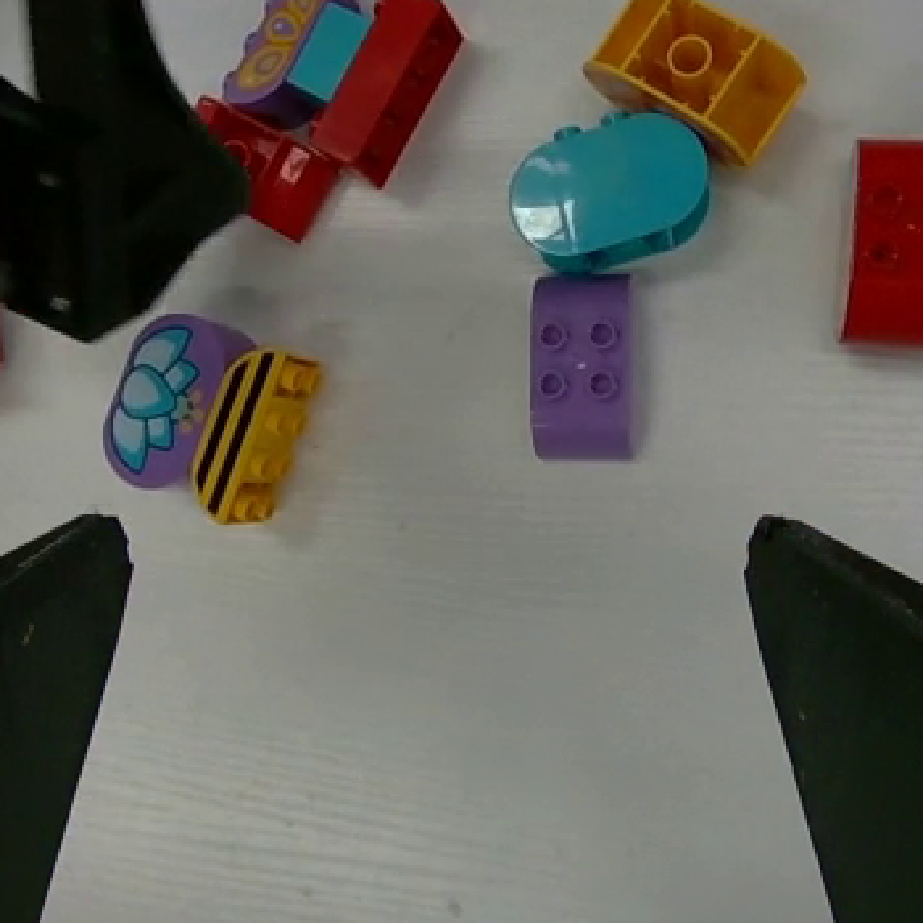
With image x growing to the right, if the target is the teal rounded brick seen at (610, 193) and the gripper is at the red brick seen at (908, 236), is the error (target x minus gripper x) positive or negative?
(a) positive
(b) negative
b
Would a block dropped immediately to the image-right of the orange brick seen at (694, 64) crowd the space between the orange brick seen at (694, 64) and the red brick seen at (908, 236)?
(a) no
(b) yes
b
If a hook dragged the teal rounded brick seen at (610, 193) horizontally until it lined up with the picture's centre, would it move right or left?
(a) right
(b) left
b
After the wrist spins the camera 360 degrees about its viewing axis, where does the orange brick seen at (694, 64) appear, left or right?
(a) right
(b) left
a
